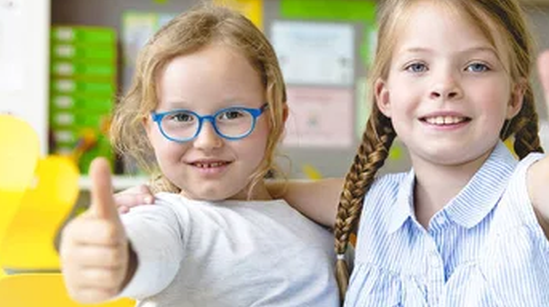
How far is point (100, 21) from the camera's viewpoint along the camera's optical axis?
316 cm

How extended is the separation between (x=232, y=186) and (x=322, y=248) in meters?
0.13

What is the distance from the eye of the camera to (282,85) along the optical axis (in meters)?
1.02

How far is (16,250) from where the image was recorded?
197cm

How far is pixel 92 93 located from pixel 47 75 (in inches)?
7.1

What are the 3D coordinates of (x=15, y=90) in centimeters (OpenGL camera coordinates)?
(-83, 20, -281)

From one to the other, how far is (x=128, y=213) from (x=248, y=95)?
0.60 feet

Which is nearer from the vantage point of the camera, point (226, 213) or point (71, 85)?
point (226, 213)

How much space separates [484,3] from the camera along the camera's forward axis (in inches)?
38.2

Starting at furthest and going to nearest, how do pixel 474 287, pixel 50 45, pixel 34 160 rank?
pixel 50 45, pixel 34 160, pixel 474 287

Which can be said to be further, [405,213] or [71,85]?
[71,85]

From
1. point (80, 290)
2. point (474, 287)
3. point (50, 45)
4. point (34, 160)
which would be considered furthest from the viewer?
point (50, 45)

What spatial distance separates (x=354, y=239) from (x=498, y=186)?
228 millimetres

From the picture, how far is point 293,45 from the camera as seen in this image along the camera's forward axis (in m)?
3.30

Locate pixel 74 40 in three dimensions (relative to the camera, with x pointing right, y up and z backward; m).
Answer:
(-0.66, 0.37, -2.90)

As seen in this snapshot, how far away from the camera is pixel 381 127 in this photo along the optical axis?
1.10 metres

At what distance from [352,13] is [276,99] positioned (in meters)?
2.39

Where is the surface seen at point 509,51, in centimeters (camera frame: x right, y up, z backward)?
(26, 11, -97)

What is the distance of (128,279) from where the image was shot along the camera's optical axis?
74 centimetres

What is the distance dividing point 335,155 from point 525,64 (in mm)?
2338

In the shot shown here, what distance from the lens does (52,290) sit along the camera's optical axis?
0.96m

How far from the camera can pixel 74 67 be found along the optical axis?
2916mm

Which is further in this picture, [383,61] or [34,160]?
[34,160]
